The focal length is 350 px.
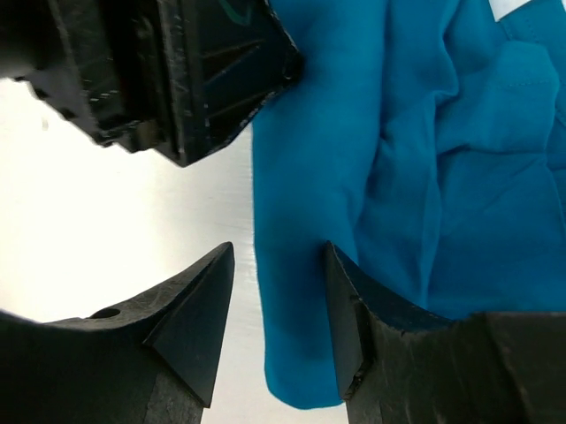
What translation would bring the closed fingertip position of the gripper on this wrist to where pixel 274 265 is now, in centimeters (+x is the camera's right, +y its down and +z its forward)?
(-0.1, 0.5, 0.1)

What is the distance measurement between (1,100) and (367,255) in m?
0.31

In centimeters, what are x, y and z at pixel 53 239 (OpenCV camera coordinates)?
(-19.6, 2.5, 28.6)

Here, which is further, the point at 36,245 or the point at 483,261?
the point at 36,245

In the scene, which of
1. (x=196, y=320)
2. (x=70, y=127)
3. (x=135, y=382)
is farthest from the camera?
(x=70, y=127)

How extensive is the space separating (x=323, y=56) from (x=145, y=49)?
83 mm

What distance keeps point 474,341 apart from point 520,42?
0.536 ft

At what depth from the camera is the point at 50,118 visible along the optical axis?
0.863 feet

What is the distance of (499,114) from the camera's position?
0.15 meters

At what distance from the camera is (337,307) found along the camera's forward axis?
106mm

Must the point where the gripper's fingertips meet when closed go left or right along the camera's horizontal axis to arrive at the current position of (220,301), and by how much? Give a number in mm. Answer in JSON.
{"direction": "left", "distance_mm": 19}

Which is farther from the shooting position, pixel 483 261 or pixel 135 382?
pixel 483 261

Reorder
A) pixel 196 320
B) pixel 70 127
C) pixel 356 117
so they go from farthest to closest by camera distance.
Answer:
pixel 70 127
pixel 356 117
pixel 196 320

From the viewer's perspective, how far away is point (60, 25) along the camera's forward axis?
78 millimetres

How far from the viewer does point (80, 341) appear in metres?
0.04

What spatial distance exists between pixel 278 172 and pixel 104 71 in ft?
0.25

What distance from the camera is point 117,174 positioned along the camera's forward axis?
0.818 ft

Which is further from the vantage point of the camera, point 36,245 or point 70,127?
point 36,245

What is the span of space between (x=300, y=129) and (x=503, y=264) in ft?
0.38

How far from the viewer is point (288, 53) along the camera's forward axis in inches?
5.69

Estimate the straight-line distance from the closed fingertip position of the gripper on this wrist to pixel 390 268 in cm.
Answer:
5.8

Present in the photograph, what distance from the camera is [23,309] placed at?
31.6cm

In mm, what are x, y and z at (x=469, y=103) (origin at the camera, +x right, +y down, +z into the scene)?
(81, -48, 157)

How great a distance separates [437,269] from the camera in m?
0.17

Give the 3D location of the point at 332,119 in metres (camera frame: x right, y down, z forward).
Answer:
(0.018, -0.038, 0.147)

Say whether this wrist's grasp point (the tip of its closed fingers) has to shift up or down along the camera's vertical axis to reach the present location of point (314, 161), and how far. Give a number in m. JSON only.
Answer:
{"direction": "up", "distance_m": 0.039}

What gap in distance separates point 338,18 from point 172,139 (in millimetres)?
93
